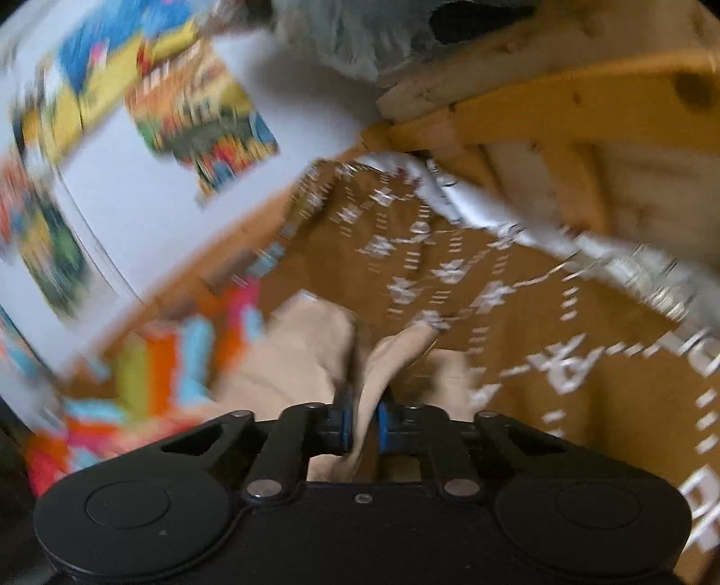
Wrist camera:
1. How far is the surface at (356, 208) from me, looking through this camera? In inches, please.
Around 19.3 inches.
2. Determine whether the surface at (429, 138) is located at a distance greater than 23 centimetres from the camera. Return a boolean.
True
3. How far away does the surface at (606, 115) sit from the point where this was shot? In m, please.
Around 0.155 metres.
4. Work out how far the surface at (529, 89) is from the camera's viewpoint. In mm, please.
Around 208 millimetres.
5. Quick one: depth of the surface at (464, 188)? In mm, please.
Around 397 millimetres.
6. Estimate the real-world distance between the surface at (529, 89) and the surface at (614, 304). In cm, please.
Around 18.6 centimetres.
